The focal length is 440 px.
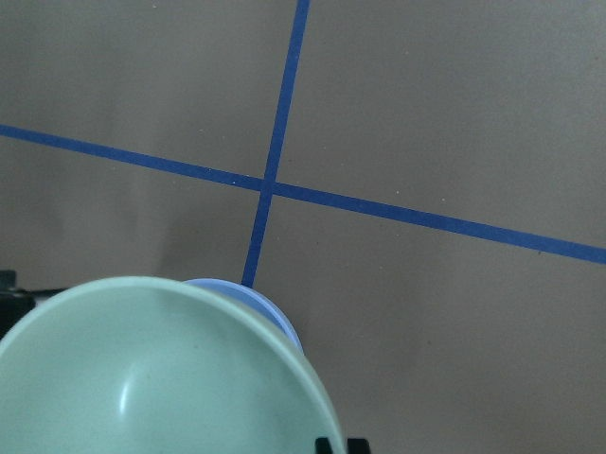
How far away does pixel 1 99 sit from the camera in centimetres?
40.8

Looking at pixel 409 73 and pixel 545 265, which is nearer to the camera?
pixel 545 265

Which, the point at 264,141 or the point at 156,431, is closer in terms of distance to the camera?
the point at 156,431

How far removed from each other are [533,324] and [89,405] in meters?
0.274

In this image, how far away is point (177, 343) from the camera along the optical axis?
0.194m

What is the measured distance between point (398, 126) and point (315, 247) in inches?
4.30

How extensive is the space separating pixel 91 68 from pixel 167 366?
30.3 centimetres

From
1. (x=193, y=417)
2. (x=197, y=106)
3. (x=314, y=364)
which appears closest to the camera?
(x=193, y=417)

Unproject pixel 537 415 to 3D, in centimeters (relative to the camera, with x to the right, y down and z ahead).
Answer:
(16.0, 13.1, 29.8)

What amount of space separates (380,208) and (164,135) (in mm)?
190

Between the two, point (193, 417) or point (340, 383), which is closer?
point (193, 417)

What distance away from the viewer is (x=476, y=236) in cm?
30.8

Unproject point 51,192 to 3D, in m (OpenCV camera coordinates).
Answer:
(-0.227, -0.030, 0.393)

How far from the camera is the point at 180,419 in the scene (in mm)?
195

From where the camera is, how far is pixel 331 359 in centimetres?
33.2

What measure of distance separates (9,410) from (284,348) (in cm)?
11.4

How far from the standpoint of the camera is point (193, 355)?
0.194 metres

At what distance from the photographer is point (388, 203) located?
32.3cm

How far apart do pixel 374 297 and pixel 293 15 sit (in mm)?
227

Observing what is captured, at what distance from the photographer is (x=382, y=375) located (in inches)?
12.71

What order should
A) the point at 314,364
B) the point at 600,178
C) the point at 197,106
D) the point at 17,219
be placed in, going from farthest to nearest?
the point at 17,219 > the point at 197,106 > the point at 314,364 > the point at 600,178

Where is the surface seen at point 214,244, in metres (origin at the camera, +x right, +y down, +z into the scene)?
(-0.072, 0.016, 0.355)

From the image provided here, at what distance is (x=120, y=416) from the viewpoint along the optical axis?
0.196m
